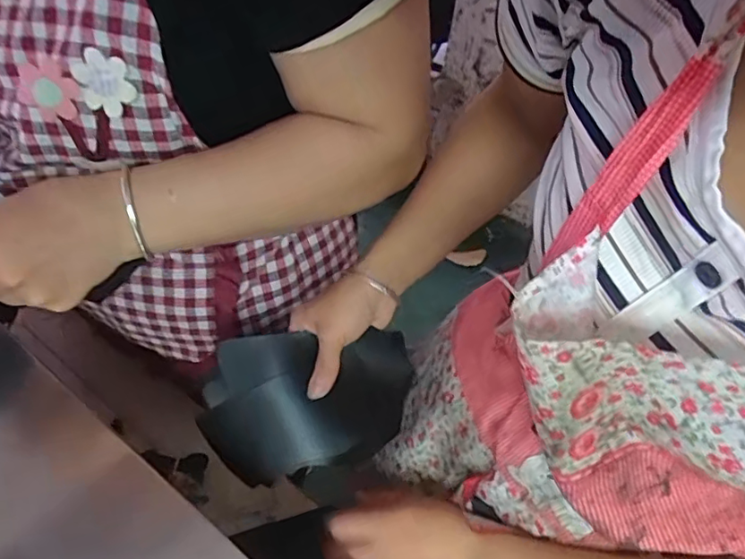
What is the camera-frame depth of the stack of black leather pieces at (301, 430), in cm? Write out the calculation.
Edges: (197, 419), (402, 417)
Real size across the line of sight ≈ 17.4 cm
Apparent size = √((402 − 197)² + (419 − 417)²) = 205 px
Focal length ≈ 580 px
Distance = focal length × real size / apparent size = 580 × 17.4 / 205 = 49.2 cm
